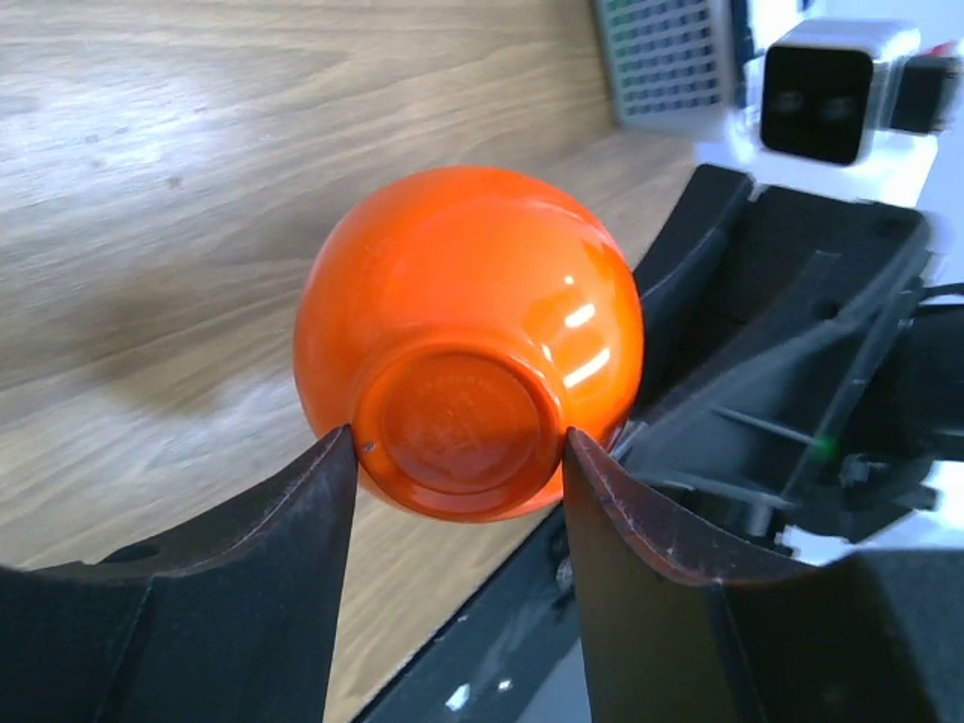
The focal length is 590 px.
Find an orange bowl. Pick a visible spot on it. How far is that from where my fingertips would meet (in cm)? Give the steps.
Where the fingertips would meet: at (460, 443), depth ≈ 14.9 cm
Orange bowl: at (470, 323), depth ≈ 13.4 cm
Forward = object depth − fingertip depth = 13.4 − 14.9 = -1.5 cm
Right of the fingertips ≈ 0.3 cm
Down from the fingertips ≈ -2.9 cm
Total distance = √(forward² + right² + down²) = √((-1.5)² + 0.3² + (-2.9)²) = 3.3 cm
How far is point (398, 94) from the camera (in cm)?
30.4
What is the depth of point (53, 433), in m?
0.202
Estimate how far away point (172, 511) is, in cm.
23.5
